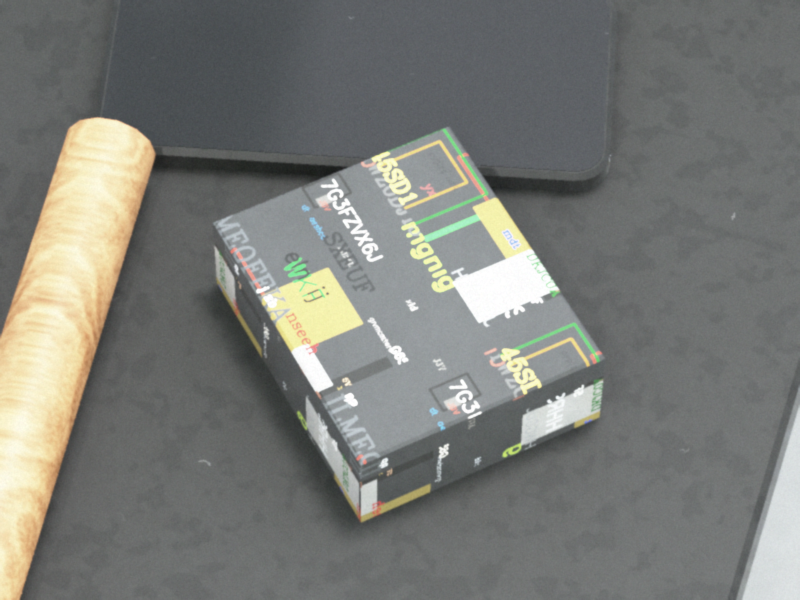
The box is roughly 74 millimeters across.
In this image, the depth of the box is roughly 859 millimeters.
